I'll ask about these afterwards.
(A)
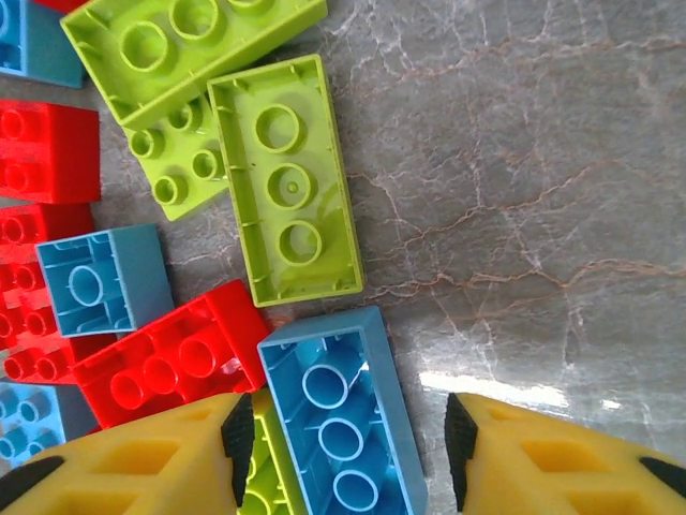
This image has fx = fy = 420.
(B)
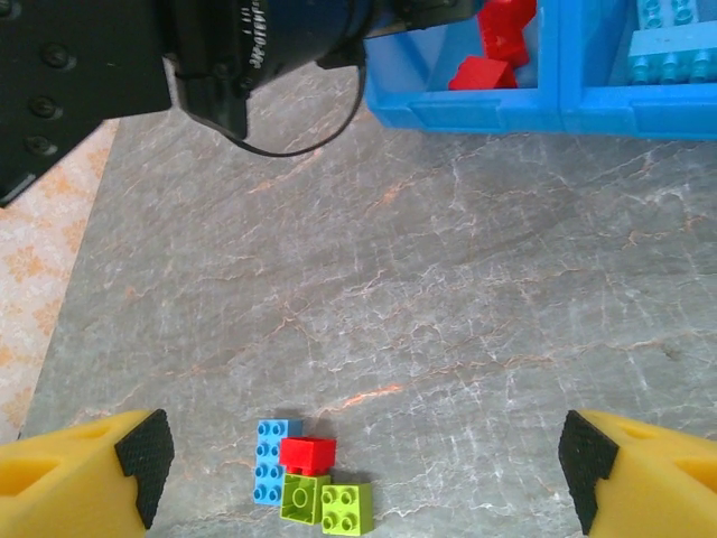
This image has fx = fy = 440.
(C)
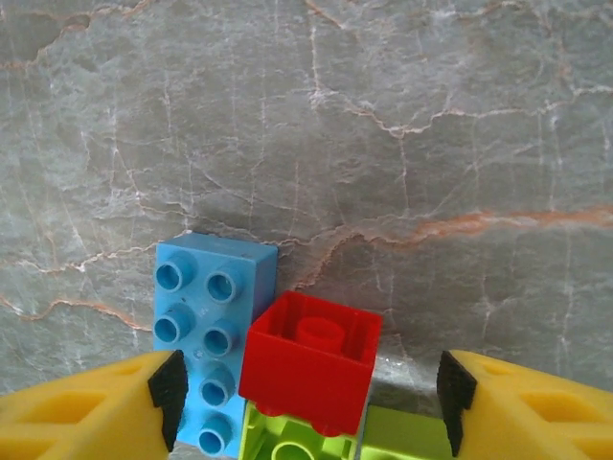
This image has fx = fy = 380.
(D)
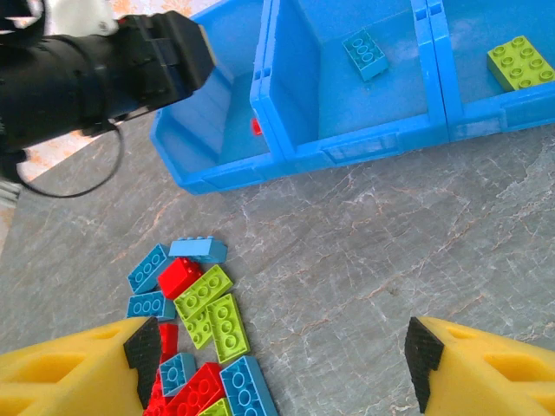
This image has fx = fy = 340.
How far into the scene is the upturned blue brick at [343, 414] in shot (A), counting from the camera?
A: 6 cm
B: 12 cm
B: 12 cm
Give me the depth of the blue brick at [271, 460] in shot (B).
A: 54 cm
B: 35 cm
B: 35 cm
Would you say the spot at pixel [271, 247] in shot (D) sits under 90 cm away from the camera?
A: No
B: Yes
B: Yes
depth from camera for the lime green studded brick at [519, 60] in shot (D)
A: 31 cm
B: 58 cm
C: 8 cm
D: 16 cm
A: 31 cm
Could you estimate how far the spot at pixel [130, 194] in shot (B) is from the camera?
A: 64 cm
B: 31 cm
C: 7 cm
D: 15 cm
A: 64 cm
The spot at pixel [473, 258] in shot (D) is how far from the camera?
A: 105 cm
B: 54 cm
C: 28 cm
C: 28 cm
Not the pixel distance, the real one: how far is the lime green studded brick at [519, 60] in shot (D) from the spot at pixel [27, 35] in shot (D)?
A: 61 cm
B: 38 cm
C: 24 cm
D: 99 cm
B: 38 cm
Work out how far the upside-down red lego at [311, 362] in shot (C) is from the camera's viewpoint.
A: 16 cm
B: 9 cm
B: 9 cm
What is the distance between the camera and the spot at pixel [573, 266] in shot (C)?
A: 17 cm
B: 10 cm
B: 10 cm
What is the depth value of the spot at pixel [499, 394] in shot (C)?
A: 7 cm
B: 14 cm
A: 7 cm
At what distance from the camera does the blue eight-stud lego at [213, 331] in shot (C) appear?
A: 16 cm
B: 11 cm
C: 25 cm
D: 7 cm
B: 11 cm
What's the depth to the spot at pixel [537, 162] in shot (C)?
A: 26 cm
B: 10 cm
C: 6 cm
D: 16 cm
B: 10 cm
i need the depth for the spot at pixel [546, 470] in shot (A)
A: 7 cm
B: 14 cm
A: 7 cm
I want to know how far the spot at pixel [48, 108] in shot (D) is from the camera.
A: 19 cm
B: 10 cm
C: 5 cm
A: 19 cm
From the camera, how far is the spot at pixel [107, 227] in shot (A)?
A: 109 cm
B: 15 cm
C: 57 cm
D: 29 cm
B: 15 cm
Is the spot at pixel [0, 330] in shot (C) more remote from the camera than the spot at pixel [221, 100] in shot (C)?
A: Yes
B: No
A: Yes
